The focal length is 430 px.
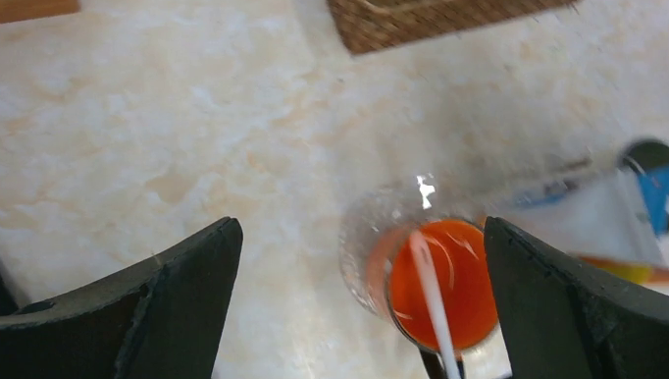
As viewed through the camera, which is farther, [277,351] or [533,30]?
[533,30]

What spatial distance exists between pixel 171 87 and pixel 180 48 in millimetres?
35

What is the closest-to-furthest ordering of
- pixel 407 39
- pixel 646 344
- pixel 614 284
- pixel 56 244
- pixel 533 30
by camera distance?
pixel 646 344
pixel 614 284
pixel 56 244
pixel 407 39
pixel 533 30

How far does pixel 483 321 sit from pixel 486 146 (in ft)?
0.559

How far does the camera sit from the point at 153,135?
1.147 feet

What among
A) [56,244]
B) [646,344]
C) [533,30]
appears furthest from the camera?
[533,30]

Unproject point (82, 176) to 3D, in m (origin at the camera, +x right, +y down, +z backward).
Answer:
(-0.195, -0.011, -0.339)

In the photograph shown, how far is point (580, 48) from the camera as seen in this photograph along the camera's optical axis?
41.3cm

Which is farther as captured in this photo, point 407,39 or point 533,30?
point 533,30

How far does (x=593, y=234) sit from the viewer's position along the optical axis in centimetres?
23.4

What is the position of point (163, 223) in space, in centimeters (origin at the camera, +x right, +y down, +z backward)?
(-13.4, 2.6, -34.3)

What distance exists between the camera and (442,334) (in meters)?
0.273

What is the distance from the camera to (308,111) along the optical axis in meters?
0.369

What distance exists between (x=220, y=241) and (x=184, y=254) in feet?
0.072

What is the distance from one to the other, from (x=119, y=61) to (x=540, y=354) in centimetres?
36.8

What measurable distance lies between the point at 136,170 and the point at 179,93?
7.1 cm

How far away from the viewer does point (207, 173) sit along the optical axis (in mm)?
352

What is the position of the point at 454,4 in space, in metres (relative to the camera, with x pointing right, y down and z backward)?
(0.096, -0.148, -0.327)

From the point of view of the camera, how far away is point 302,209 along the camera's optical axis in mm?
359

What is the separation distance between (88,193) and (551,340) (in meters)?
0.343

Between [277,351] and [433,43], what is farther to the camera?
[433,43]

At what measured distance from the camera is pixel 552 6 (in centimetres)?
40.2

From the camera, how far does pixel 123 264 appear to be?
0.336 metres
